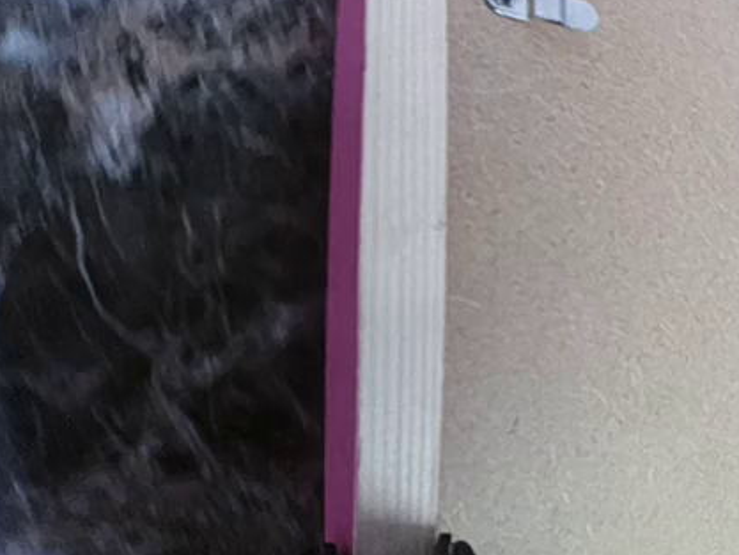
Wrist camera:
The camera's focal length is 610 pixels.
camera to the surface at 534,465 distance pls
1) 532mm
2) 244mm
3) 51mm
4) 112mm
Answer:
4
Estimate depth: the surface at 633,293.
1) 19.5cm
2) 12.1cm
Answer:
2
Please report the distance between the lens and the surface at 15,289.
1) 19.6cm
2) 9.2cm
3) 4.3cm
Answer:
2
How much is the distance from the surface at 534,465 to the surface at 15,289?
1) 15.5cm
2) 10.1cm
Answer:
2
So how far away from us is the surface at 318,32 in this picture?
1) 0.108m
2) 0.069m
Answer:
1
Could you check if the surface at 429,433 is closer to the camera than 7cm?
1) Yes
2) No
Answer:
2
